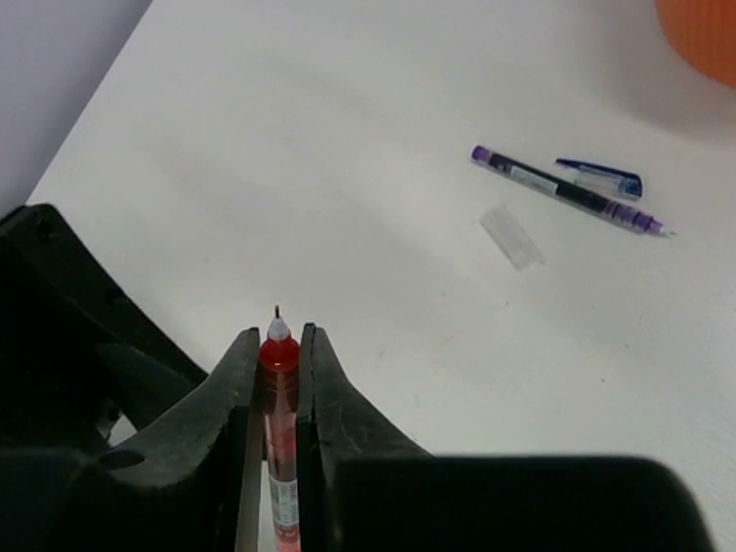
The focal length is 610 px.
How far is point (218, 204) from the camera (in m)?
0.484
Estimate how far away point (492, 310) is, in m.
0.347
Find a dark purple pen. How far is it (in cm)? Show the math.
Position in the image: (540, 181)
Opposite edges: (473, 154), (672, 235)
Size in the image = sqrt((672 - 473)**2 + (235 - 154)**2) = 215 px
Physical size ~ 11.9 cm
Distance = focal length * physical size / size in the image = 610 * 11.9 / 215 = 33.8 cm
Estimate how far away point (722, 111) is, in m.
0.314
